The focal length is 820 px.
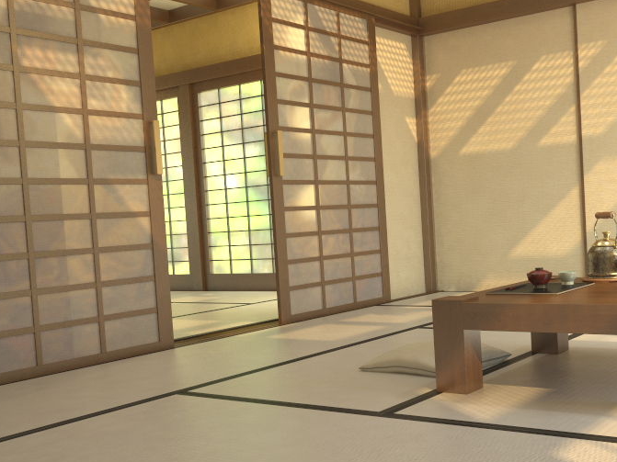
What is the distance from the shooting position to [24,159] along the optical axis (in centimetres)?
407

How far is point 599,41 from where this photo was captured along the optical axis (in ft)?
20.0

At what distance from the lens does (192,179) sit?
8914mm

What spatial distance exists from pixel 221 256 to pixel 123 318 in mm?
4325

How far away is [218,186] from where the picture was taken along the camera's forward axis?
8.77 meters

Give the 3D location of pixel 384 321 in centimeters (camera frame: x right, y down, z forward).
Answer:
(49, 58, 519)

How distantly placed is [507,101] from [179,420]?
4.63 metres

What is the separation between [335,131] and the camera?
236 inches

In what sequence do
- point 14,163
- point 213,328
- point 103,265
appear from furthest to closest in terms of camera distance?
point 213,328
point 103,265
point 14,163

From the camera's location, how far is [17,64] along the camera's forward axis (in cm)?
407

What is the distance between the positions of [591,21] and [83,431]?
4979 millimetres

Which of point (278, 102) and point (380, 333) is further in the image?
point (278, 102)

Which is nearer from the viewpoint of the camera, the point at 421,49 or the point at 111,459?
the point at 111,459

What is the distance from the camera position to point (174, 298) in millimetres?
8164

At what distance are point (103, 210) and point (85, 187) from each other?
0.51 feet

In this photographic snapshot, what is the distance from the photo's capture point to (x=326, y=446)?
239 cm

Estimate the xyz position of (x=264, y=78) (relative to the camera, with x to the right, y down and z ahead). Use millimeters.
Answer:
(-286, -1003, 5448)

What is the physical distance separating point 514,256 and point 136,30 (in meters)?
3.58

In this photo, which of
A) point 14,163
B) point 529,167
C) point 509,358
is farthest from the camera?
point 529,167

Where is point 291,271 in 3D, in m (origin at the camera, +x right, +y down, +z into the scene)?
(-0.12, 0.28, 5.56)

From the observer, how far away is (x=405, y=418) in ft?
8.71

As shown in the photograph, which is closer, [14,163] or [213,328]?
[14,163]

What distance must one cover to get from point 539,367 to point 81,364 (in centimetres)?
232
